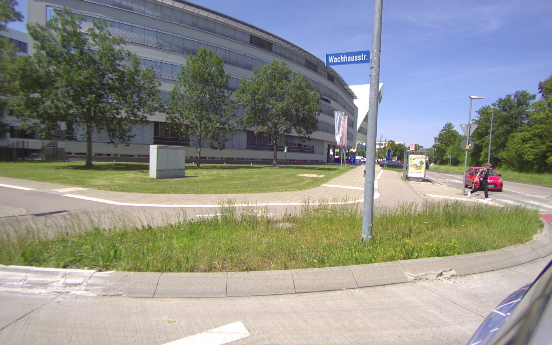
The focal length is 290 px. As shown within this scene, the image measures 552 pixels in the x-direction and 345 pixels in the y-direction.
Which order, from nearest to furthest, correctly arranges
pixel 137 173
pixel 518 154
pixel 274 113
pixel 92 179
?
pixel 92 179 < pixel 137 173 < pixel 274 113 < pixel 518 154

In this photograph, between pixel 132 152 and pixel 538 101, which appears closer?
pixel 132 152

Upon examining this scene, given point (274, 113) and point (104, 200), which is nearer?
point (104, 200)

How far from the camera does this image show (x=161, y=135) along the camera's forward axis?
34255 millimetres

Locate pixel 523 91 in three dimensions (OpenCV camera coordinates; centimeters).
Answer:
(5270, -1560, 5990)

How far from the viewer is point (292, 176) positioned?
57.1ft

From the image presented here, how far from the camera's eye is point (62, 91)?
1844 centimetres

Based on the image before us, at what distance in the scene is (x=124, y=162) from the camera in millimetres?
30415

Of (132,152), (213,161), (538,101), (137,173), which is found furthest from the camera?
(538,101)

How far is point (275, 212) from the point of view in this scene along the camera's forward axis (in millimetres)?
7816

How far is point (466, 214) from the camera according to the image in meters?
7.14

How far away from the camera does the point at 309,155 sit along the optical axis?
170ft

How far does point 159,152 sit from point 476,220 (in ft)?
43.2

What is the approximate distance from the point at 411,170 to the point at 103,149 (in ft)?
101

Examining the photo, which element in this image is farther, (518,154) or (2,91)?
(518,154)

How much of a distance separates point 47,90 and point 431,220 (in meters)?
22.8

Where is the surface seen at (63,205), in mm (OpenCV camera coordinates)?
(-5670, 958, 7736)

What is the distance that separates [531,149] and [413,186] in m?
53.7

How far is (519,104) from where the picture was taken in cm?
6093

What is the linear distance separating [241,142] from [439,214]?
34.5 metres

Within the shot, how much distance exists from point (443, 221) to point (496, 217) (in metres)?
1.35

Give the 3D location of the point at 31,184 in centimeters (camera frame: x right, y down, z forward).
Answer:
(-983, 59, 1165)

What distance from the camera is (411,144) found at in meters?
27.6
